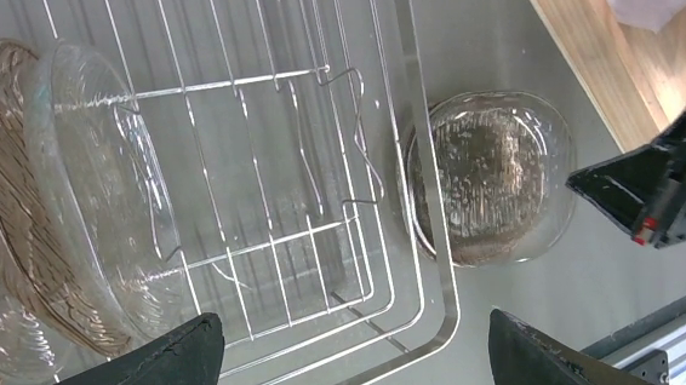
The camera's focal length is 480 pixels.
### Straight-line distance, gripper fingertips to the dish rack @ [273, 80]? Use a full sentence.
The distance from the fingertips to the dish rack @ [273, 80] is 0.252 meters.

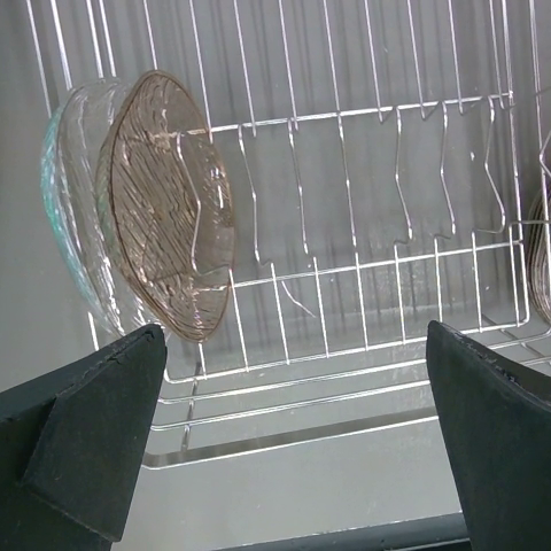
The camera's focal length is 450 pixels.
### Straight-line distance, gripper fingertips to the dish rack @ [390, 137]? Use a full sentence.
The distance from the fingertips to the dish rack @ [390, 137] is 0.244 meters.

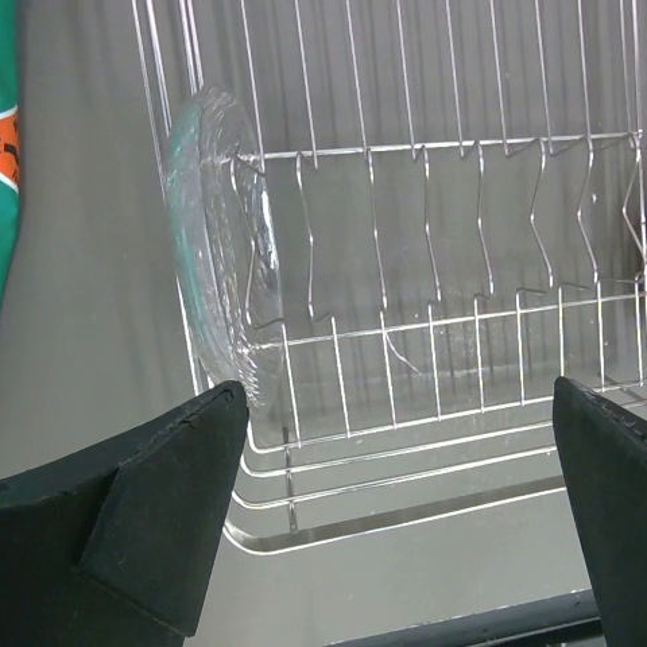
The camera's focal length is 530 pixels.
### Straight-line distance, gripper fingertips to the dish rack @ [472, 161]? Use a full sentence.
The distance from the fingertips to the dish rack @ [472, 161] is 0.246 meters.

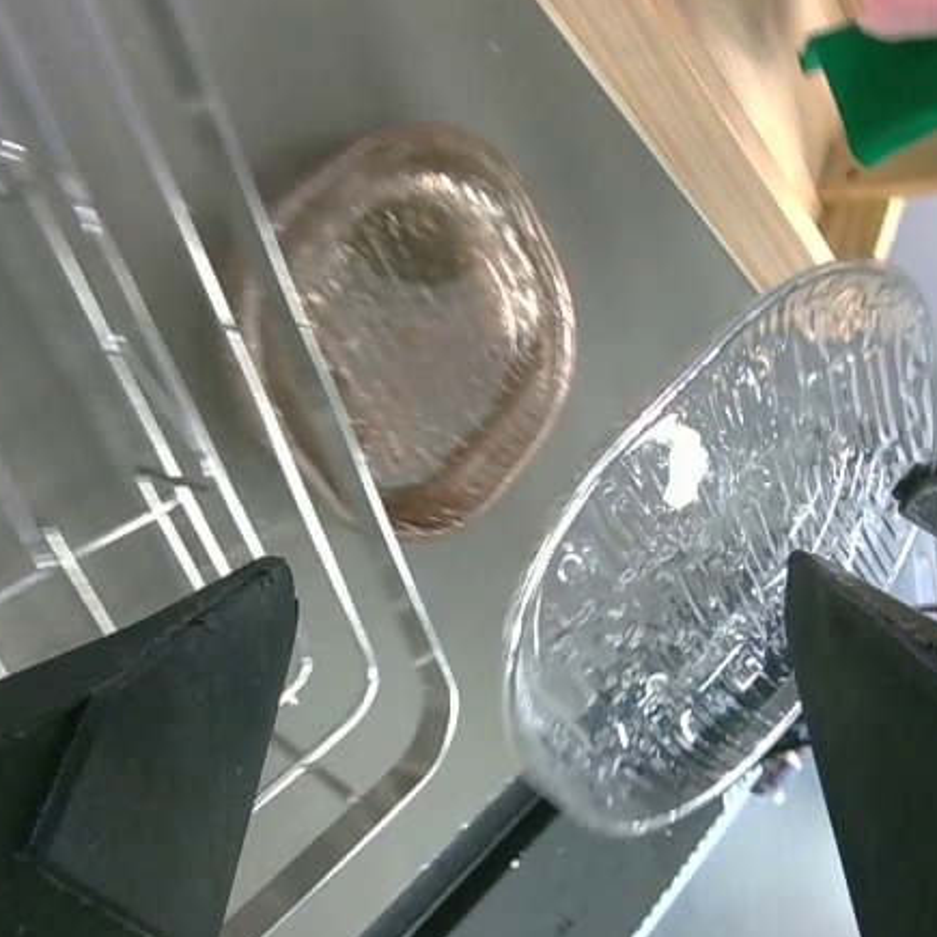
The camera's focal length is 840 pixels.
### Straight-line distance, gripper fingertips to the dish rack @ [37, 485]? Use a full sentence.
The distance from the fingertips to the dish rack @ [37, 485] is 0.191 meters.

